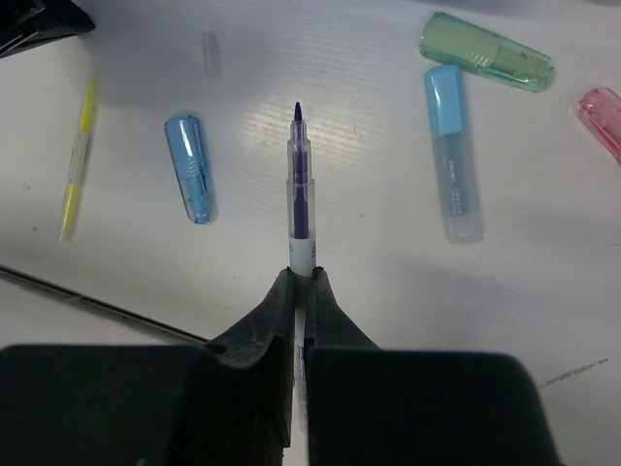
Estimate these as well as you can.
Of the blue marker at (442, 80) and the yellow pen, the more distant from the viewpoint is the yellow pen.
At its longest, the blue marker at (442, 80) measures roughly 12 cm.
